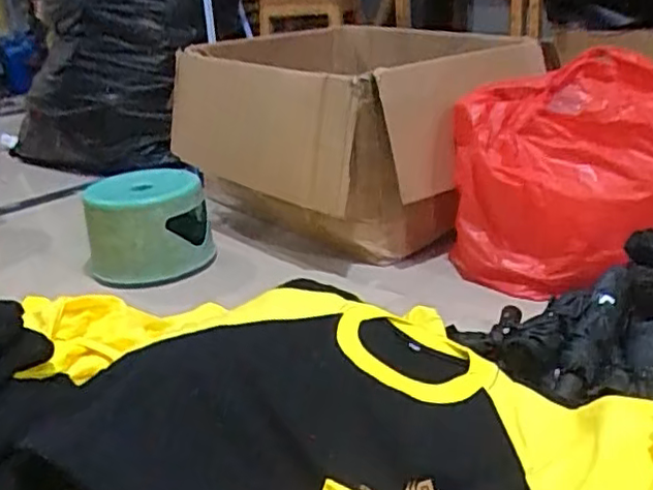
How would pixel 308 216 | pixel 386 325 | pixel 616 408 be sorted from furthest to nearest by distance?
1. pixel 308 216
2. pixel 386 325
3. pixel 616 408

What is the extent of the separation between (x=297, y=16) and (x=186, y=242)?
0.76 metres

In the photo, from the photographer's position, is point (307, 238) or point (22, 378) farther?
point (307, 238)

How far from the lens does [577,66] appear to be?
1.15 metres

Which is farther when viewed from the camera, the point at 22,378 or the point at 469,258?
the point at 469,258

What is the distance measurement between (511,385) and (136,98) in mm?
1365

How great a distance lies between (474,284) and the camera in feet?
4.05

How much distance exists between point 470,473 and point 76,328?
1.883ft

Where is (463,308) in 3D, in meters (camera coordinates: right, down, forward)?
(0.242, 0.112, 1.168)

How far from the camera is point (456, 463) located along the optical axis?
0.62m

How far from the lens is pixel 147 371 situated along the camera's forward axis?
73.8 centimetres

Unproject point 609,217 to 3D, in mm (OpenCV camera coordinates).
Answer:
(459, -44, 1063)

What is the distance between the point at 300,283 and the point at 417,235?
493 millimetres

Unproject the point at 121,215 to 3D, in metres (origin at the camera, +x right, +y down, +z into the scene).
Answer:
(-0.378, -0.054, 1.251)

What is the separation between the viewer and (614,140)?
114.2 cm

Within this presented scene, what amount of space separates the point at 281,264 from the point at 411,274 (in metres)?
0.27

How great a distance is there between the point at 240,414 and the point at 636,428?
1.274 feet

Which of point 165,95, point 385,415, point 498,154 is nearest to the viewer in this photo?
point 385,415

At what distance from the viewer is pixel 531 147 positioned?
3.535 ft

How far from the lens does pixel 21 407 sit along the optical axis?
74.4cm

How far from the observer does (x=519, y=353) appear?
82.5 cm

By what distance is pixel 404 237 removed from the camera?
1.31m
